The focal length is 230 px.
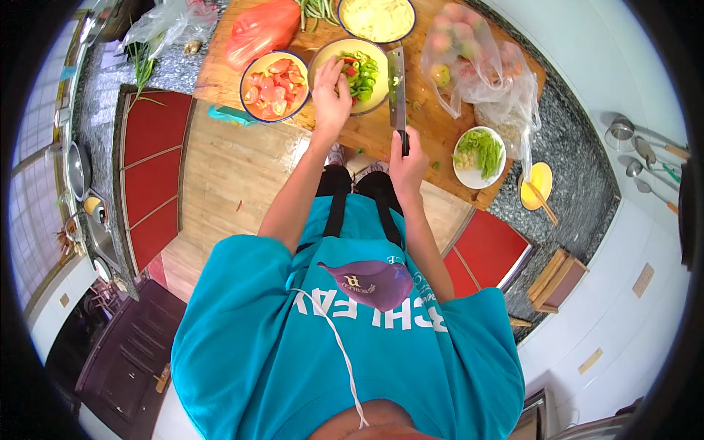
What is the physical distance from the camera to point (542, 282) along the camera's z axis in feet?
2.501

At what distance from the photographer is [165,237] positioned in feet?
4.726

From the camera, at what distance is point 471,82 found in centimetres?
42.7

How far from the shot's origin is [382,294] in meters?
0.296

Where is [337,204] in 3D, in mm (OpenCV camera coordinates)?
(-35, -25, 521)

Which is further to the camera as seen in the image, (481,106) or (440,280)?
(481,106)

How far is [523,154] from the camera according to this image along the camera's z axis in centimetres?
47.9

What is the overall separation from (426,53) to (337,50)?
20.2 centimetres

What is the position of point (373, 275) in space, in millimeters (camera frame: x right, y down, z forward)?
(30, 89, 329)

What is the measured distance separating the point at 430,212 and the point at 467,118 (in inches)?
38.82

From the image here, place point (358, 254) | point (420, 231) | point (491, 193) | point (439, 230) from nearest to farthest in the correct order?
point (358, 254) → point (420, 231) → point (491, 193) → point (439, 230)

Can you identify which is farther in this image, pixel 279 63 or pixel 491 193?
pixel 491 193

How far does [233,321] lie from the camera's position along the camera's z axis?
19.5cm

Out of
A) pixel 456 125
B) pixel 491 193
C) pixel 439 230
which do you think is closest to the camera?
pixel 456 125

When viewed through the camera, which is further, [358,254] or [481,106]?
[481,106]

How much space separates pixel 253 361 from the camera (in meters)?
0.164

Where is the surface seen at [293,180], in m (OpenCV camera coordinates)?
(-0.103, -0.061, 0.380)

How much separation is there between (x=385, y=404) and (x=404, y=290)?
0.164m

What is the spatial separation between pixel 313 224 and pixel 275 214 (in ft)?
0.403

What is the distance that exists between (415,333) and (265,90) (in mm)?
538

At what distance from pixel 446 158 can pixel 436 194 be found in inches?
34.22

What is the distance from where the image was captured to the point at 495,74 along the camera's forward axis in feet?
1.335

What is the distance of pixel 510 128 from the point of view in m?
0.475
